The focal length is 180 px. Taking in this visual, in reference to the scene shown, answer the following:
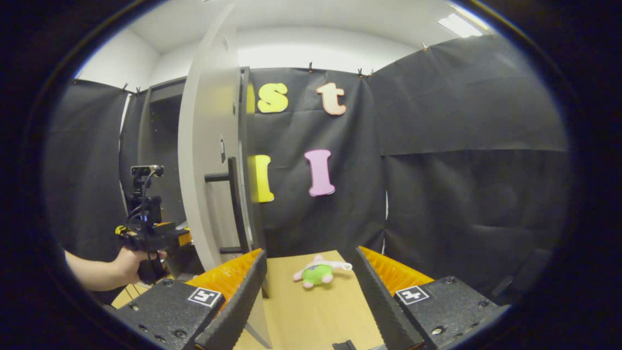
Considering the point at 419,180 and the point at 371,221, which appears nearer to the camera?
the point at 419,180

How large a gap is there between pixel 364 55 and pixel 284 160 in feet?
4.36

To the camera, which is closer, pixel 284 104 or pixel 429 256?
pixel 429 256

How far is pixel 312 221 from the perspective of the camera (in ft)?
3.52

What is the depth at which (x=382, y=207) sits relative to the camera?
1128mm

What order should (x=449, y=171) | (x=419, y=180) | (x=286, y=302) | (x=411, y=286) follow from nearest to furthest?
(x=411, y=286)
(x=286, y=302)
(x=449, y=171)
(x=419, y=180)

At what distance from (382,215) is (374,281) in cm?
115.8

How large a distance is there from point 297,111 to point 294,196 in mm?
631

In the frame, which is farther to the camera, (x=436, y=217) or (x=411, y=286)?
(x=436, y=217)

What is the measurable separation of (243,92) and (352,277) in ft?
2.85

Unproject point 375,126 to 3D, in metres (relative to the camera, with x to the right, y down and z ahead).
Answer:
(0.458, -0.392, 1.167)

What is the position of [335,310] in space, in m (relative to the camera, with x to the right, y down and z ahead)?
(0.083, 0.490, 0.408)

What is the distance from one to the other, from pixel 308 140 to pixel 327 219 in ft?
1.90

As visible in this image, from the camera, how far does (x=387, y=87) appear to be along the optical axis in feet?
3.34

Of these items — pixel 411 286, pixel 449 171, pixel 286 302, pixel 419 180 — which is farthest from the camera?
pixel 419 180

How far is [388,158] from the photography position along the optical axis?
1082 millimetres

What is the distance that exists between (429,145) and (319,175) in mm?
678

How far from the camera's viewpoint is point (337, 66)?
122.0 cm

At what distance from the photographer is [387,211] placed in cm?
111.7

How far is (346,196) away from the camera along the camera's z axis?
111.2 cm

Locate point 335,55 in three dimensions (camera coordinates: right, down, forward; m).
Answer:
(0.220, -1.188, 1.214)

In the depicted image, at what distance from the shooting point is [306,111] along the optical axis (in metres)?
1.13

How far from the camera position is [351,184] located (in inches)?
44.13
